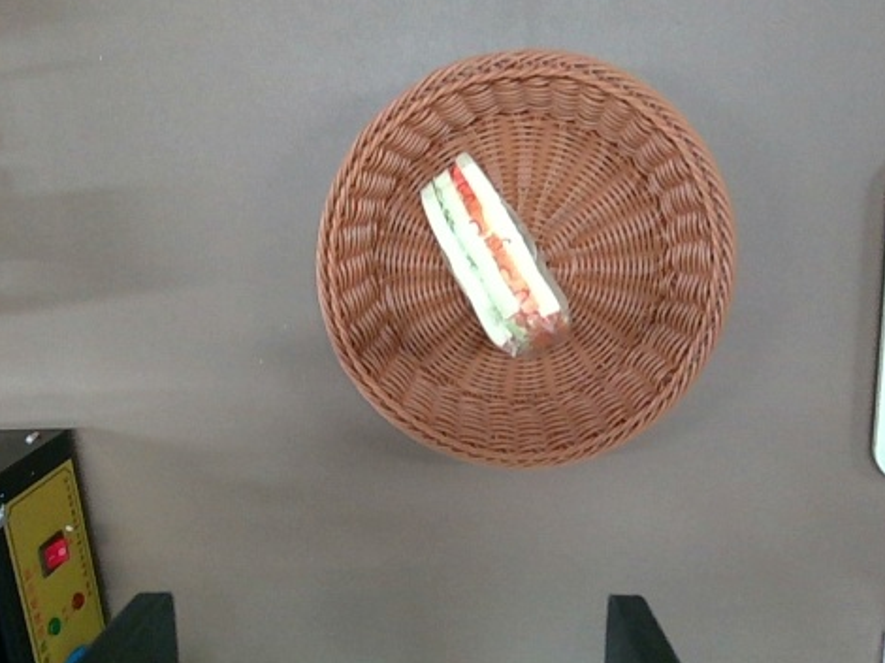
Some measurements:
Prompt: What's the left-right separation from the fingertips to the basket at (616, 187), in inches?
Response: 5.4 in to the right

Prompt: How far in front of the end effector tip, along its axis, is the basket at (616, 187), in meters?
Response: 0.399 m

